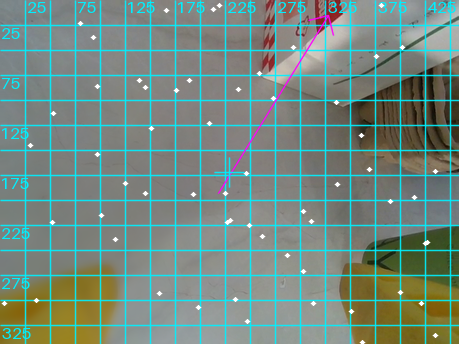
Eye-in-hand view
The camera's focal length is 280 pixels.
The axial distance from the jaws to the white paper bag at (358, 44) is 16.5 cm.
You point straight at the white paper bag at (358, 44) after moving 10.1 cm to the right and 6.7 cm up.
